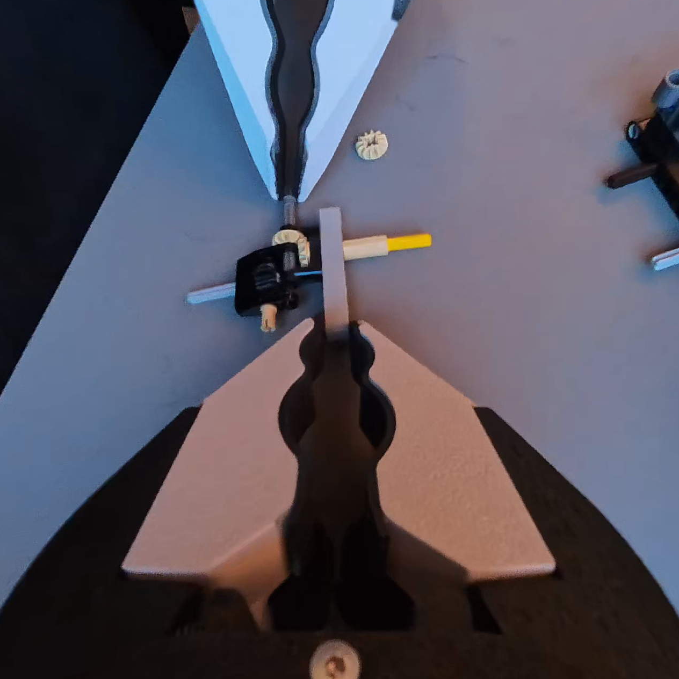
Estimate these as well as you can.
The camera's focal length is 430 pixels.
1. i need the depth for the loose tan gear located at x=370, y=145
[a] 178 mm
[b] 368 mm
a
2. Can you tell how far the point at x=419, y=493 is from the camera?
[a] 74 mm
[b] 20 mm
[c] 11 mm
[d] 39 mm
a
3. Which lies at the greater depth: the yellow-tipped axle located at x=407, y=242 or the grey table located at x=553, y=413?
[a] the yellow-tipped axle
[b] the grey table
a
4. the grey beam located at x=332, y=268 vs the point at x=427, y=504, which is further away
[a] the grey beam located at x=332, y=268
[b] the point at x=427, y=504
a
